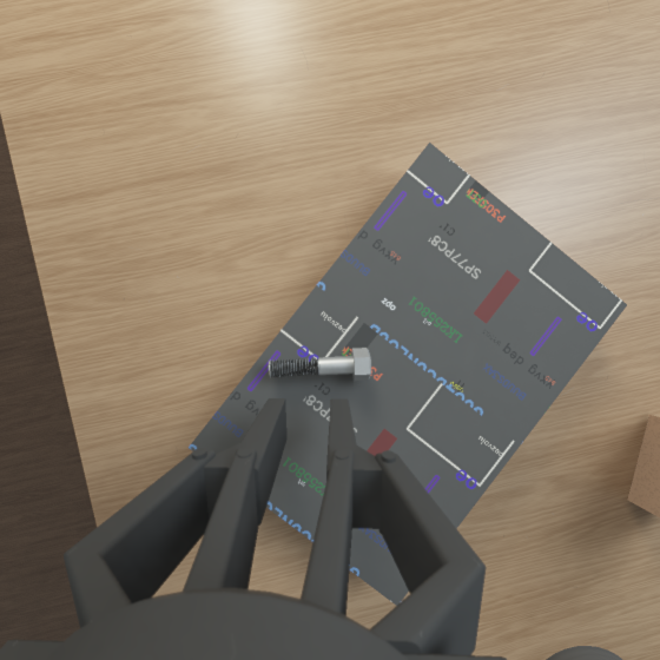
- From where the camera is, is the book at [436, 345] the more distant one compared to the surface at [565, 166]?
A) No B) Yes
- A
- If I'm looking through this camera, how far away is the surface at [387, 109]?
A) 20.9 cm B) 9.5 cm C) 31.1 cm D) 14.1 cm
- A
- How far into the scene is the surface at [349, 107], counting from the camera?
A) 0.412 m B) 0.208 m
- B
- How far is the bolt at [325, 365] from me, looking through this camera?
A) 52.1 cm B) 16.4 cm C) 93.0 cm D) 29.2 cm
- B
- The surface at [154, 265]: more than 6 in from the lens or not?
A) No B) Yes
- B
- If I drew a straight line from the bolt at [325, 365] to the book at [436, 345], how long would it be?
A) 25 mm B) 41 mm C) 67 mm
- C
